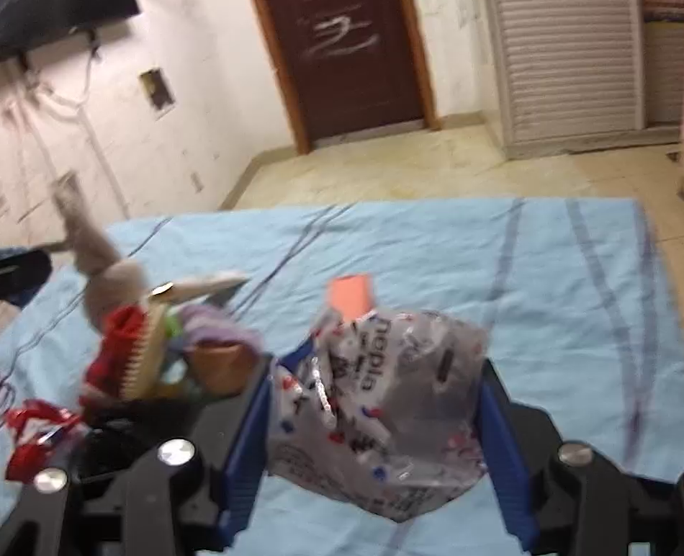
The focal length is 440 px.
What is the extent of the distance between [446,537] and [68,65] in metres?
1.642

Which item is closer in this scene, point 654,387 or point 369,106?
point 654,387

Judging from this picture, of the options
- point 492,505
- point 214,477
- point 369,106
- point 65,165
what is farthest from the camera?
point 369,106

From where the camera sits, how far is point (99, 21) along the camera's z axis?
4.036 ft

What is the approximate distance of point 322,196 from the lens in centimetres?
217.6

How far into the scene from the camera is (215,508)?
7.0 cm

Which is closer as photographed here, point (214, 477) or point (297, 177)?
point (214, 477)

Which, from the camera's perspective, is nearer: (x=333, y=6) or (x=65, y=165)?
(x=65, y=165)

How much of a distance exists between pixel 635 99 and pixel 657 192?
1.866 ft

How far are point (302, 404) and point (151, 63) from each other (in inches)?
80.50

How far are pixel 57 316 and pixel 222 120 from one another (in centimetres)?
223.4

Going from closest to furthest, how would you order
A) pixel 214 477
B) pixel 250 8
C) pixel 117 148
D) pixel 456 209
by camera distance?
1. pixel 214 477
2. pixel 456 209
3. pixel 117 148
4. pixel 250 8

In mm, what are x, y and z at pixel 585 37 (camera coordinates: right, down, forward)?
(1073, -1082, 1555)

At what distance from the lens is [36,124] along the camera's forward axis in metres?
1.055

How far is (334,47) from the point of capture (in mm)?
2348

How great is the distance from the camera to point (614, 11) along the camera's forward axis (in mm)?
1441

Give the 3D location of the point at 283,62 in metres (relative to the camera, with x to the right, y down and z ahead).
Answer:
(-0.365, -1.270, 2.396)

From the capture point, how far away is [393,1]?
2.139 meters

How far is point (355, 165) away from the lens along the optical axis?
2.387 m

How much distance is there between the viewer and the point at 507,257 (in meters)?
0.271

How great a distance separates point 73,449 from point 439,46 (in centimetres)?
255.7

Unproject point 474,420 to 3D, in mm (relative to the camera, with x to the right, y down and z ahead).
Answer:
(32, 35, 101)

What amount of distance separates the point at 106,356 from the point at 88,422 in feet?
0.124
